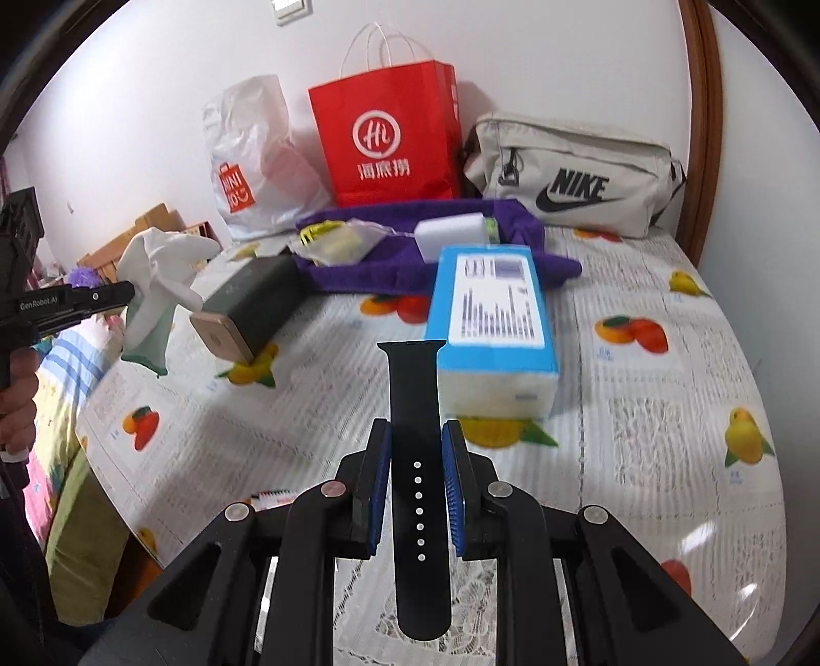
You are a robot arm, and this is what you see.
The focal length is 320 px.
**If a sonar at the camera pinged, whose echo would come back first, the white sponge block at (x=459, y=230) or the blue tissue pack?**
the blue tissue pack

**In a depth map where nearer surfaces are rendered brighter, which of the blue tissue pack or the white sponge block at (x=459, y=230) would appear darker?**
the white sponge block

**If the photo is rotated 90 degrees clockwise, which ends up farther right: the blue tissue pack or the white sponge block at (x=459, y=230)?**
the white sponge block

